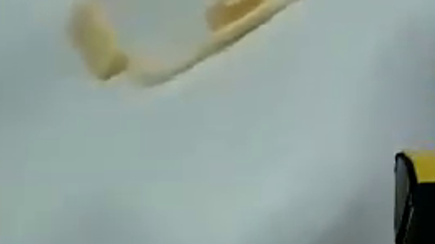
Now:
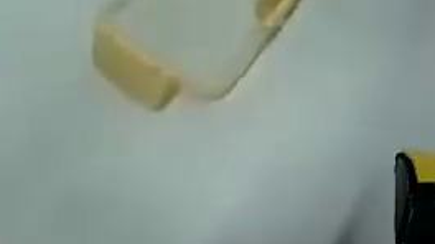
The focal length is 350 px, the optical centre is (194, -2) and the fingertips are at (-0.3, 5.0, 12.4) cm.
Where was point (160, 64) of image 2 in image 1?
[120, 45]
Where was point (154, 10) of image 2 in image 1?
[133, 2]
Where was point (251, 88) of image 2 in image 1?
[185, 83]
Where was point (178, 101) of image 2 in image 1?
[122, 76]
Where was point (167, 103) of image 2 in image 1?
[112, 75]
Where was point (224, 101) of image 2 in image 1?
[161, 86]
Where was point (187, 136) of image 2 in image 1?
[119, 106]
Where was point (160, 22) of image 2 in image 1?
[134, 12]
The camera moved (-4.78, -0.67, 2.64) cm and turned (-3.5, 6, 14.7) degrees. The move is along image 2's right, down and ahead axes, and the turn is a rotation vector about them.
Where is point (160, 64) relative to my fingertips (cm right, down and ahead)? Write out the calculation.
Same point in image 1: (120, 45)
Lens distortion: small
With the camera's turn undone = (120, 45) rotated by (3.5, -6, -14.7) degrees = (94, 47)
Disparity in x = 94 - 160 = -66 px
Pixels from centre = 94 - 194 = -100 px
Depth = (focal length * move right - pixels from centre * move ahead) / disparity = (350 * (-4.78) - (-100) * 2.64) / (-66) = (-1673 - (-264)) / (-66) = -1409 / (-66) = 21.3 cm
Right of the camera = (x - centre x) * depth / focal length = (160 - 194) * 21.3 / 350 = -2.1 cm
Down from the camera = (y - centre y) * depth / focal length = (64 - (-2)) * 21.3 / 350 = 4.0 cm
From the fingertips = (right, down, depth) - fingertips = (-2.1, 4.0, 21.3) - (-0.3, 5.0, 12.4) = (-1.8, -1.0, 8.9) cm
Is that point where the fingertips would close? no
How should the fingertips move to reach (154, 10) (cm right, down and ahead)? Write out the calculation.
Same point in image 1: (133, 2)
Lens distortion: small
With the camera's turn undone = (133, 2) rotated by (3.5, -6, -14.7) degrees = (95, 1)
Disparity in x = 95 - 154 = -59 px
Pixels from centre = 95 - 194 = -99 px
Depth = (focal length * move right - pixels from centre * move ahead) / disparity = (350 * (-4.78) - (-99) * 2.64) / (-59) = (-1673 - (-261.36)) / (-59) = -1411.64 / (-59) = 23.9 cm
Right of the camera = (x - centre x) * depth / focal length = (154 - 194) * 23.9 / 350 = -2.7 cm
Down from the camera = (y - centre y) * depth / focal length = (10 - (-2)) * 23.9 / 350 = 0.8 cm
From the fingertips = (right, down, depth) - fingertips = (-2.7, 0.8, 23.9) - (-0.3, 5.0, 12.4) = (-2.4, -4.2, 11.5) cm
Is that point where the fingertips would close? no
